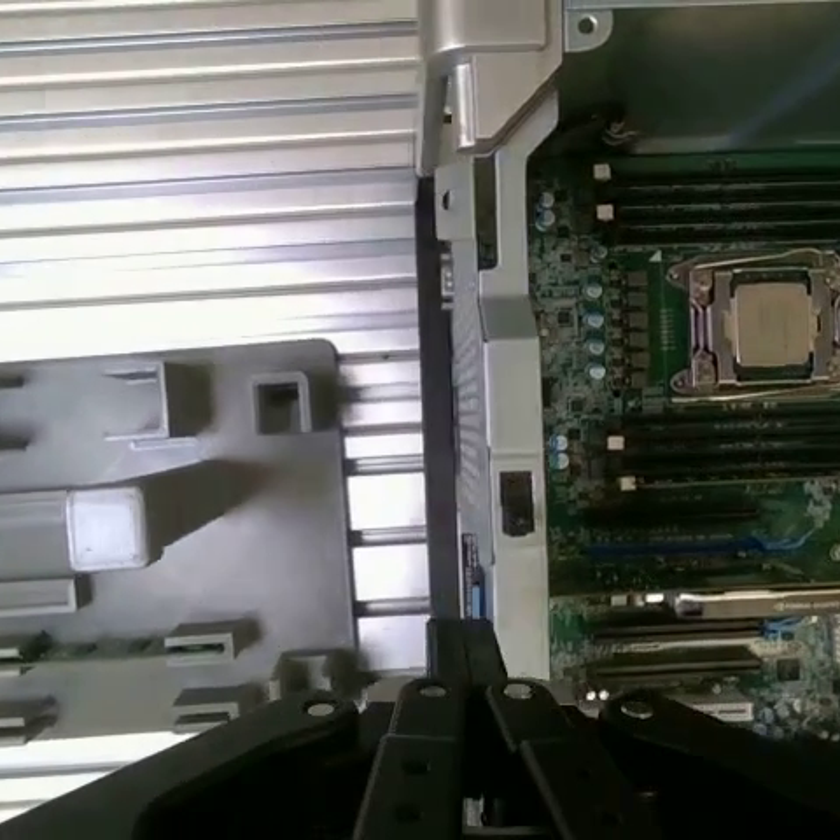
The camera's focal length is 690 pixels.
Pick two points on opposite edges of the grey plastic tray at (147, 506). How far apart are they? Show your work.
Real size ~ 20.2 cm
Edges: (121, 357), (150, 729)
Size in pixels = sqrt((150 - 121)**2 + (729 - 357)**2) = 373 px
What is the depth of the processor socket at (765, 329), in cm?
35.9
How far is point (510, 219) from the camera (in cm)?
22.4
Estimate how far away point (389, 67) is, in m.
0.376
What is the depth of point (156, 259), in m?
0.380
